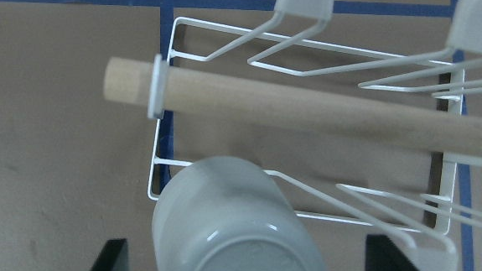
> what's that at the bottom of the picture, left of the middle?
it's a rounded, pale grey object that's blurry and partly cut off by the bottom edge.
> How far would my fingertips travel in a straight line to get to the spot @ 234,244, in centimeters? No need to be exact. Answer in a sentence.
The separation between the fingertips and the spot @ 234,244 measures 3 centimetres.
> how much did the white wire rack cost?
the photo can't show what the rack cost.
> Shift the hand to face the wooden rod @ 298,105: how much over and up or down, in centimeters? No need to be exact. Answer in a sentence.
The horizontal and vertical correction to target the wooden rod @ 298,105 is 1 centimetre right and 6 centimetres up.
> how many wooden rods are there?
just one
